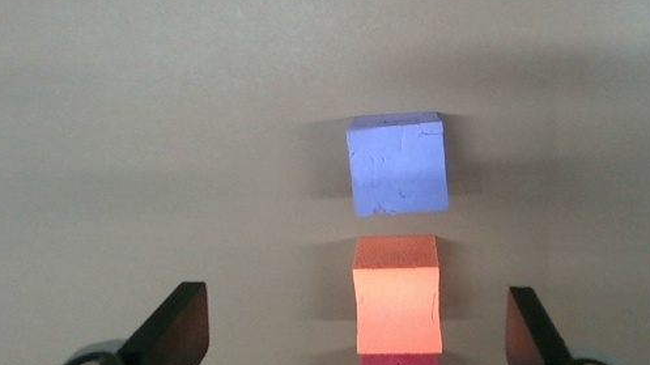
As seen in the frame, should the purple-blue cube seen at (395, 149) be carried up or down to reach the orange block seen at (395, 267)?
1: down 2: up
1
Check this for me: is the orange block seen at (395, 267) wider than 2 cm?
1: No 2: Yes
2
